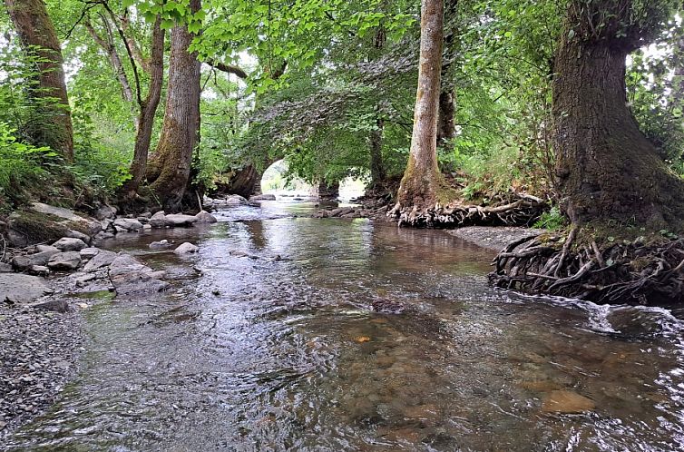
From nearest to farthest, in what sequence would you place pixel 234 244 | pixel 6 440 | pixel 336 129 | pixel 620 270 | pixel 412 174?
pixel 6 440
pixel 620 270
pixel 234 244
pixel 412 174
pixel 336 129

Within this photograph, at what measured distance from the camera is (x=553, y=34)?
479 centimetres

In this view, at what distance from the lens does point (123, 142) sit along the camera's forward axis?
1831 centimetres

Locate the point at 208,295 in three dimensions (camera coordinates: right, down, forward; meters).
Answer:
(-1.41, 0.73, 4.36)

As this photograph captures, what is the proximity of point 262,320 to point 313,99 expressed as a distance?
10417mm

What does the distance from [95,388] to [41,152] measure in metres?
9.16

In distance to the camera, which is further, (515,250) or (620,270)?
(515,250)

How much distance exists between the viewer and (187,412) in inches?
85.9

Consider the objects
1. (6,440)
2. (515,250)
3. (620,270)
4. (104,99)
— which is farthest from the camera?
(104,99)

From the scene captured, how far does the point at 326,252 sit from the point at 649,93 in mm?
4726

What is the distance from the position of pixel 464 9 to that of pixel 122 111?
16.6 metres

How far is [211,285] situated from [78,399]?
255 centimetres

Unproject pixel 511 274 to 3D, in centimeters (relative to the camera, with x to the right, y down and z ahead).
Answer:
(192, 55, 471)

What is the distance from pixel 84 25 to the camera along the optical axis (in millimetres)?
16828

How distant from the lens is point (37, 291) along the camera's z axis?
4238mm

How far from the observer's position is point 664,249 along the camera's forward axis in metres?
3.98

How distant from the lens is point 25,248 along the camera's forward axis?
6.24m

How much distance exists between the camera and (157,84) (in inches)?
470

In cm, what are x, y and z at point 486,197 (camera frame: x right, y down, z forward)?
(349, -69, 1002)

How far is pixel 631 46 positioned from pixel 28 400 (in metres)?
5.96

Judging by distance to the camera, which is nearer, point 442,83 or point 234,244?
point 234,244

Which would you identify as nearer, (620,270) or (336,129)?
(620,270)

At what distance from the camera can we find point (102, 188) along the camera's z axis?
10.8 m
